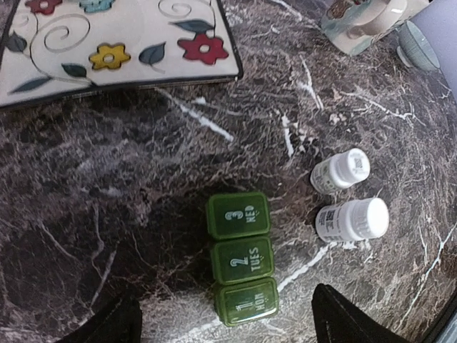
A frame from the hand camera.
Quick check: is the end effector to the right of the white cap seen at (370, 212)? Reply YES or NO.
NO

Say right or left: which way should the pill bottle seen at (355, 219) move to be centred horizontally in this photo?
left

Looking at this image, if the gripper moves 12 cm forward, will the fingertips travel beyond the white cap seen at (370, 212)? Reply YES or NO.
YES

